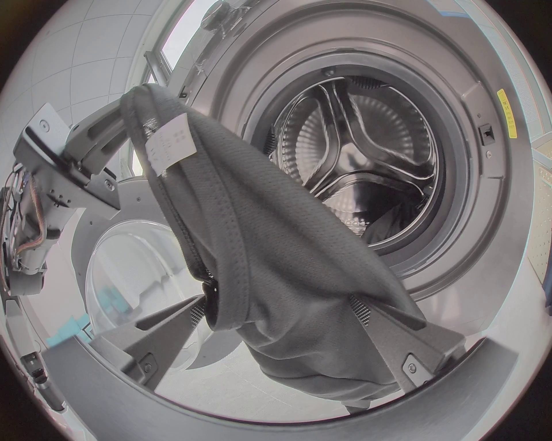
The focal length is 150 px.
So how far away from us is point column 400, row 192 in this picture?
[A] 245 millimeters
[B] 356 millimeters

B

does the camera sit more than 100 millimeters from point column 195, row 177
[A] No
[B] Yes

A

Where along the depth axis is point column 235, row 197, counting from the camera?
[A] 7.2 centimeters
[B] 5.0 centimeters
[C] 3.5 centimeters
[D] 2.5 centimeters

A

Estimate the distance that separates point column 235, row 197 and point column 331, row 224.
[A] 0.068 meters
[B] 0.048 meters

B

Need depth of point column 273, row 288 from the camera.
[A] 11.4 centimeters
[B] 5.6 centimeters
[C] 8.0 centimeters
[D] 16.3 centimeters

C

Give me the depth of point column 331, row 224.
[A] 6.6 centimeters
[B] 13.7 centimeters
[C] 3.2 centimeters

A

